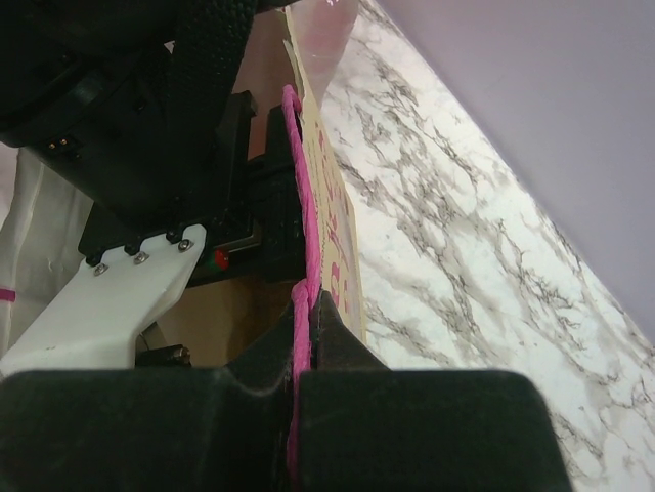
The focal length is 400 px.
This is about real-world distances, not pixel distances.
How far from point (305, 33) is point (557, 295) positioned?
452 millimetres

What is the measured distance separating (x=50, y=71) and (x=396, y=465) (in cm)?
13.5

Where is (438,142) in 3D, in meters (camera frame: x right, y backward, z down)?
(0.156, -0.578, -0.151)

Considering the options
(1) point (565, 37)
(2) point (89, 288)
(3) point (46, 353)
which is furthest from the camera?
(1) point (565, 37)

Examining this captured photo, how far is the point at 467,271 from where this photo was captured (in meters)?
0.507

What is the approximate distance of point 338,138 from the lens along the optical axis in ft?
1.728

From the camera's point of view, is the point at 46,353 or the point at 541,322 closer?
the point at 46,353

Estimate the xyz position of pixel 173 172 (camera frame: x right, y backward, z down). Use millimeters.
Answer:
(-60, -153, -29)

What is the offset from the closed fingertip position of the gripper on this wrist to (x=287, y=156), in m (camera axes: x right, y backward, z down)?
(-0.013, -0.030, -0.061)

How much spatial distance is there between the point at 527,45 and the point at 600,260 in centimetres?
31.1

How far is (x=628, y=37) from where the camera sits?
1.409 ft

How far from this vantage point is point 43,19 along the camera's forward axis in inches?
3.58

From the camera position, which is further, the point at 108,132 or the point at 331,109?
the point at 331,109

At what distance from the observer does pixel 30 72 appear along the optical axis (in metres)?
0.111

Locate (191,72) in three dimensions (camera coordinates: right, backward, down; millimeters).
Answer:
(-36, -105, -46)

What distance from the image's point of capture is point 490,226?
1.796 ft

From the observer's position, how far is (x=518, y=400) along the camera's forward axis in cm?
3.2

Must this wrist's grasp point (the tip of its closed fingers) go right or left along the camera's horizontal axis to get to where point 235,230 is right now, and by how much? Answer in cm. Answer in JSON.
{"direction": "left", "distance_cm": 3.0}

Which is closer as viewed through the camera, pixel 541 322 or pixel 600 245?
pixel 541 322

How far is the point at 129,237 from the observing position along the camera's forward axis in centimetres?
16.5

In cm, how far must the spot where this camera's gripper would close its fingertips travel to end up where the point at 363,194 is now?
37.1

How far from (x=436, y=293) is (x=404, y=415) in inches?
18.43

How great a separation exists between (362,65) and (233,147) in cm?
49.0

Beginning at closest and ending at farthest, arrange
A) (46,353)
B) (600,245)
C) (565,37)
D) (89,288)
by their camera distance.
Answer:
(46,353)
(89,288)
(565,37)
(600,245)

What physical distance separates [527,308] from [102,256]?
1.631 ft

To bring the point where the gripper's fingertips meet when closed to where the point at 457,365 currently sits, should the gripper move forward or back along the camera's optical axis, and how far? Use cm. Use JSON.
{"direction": "forward", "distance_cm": 30.6}

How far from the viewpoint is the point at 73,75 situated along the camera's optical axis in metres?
0.116
